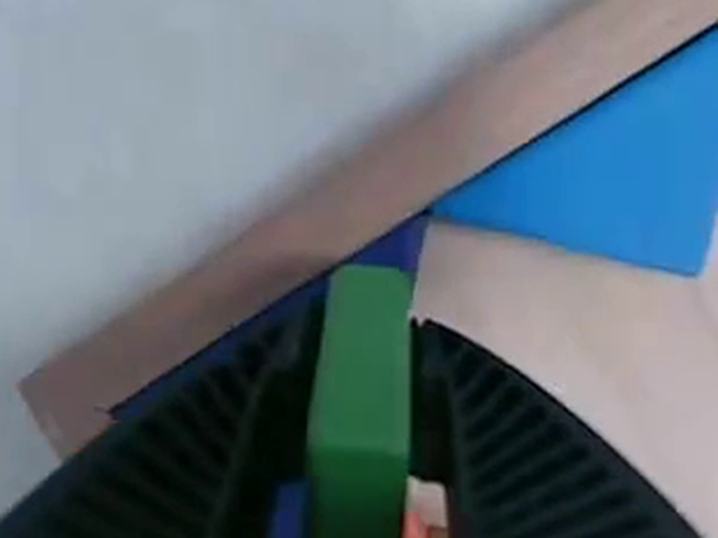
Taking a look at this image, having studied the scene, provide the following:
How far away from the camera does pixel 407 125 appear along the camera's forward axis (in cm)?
14.4

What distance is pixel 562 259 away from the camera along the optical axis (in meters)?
0.146

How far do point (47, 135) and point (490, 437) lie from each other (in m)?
0.083

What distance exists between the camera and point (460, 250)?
0.481 ft

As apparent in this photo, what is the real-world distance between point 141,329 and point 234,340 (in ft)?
0.044

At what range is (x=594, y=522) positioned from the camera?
0.312 ft

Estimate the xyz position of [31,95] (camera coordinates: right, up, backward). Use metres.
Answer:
(-0.048, 0.025, -0.152)

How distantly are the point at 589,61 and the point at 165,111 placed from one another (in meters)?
0.060

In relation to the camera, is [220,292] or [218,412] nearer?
[218,412]

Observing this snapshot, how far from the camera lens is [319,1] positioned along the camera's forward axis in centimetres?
14.5

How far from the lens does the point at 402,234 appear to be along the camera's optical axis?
0.475 feet

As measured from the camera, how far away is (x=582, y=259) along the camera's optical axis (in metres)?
0.145

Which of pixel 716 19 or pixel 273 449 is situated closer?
pixel 273 449

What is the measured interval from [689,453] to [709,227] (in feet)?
0.105

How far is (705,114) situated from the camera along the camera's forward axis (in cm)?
13.7

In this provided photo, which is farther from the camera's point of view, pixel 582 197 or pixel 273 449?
pixel 582 197

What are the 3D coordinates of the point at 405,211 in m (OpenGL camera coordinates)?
(0.006, 0.008, -0.143)

